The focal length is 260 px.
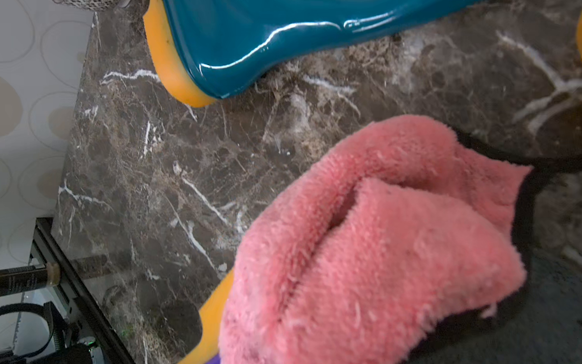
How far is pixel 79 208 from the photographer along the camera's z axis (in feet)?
1.480

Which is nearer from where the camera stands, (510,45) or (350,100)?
(510,45)

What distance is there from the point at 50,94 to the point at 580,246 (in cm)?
69.0

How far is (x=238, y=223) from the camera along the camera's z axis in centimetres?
24.9

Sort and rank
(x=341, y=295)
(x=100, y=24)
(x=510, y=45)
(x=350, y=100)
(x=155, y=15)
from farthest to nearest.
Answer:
(x=100, y=24) > (x=155, y=15) > (x=350, y=100) > (x=510, y=45) > (x=341, y=295)

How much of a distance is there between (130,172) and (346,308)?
374 millimetres

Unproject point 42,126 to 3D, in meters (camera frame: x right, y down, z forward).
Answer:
(-0.422, -0.087, 0.508)

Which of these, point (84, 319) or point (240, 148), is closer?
point (240, 148)

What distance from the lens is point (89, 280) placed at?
0.421 m

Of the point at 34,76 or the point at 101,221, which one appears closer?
the point at 101,221

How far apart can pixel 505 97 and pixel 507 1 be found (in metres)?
0.051

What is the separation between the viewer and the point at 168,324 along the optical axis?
304mm

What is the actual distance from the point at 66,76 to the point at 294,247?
23.88 inches

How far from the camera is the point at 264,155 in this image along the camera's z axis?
0.772 ft

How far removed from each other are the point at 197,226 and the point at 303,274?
23.4 centimetres

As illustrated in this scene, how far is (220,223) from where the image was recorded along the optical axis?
0.263 m

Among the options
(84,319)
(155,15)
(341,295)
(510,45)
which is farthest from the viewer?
(84,319)

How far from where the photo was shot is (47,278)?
0.462 metres

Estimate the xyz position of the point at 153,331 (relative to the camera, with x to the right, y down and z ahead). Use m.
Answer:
(-0.158, 0.163, 0.320)

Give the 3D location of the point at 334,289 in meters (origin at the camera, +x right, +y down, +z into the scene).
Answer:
(0.012, 0.026, 0.066)

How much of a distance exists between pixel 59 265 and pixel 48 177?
6.32 inches

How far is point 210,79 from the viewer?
220 mm

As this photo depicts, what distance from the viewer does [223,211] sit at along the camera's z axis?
10.30 inches
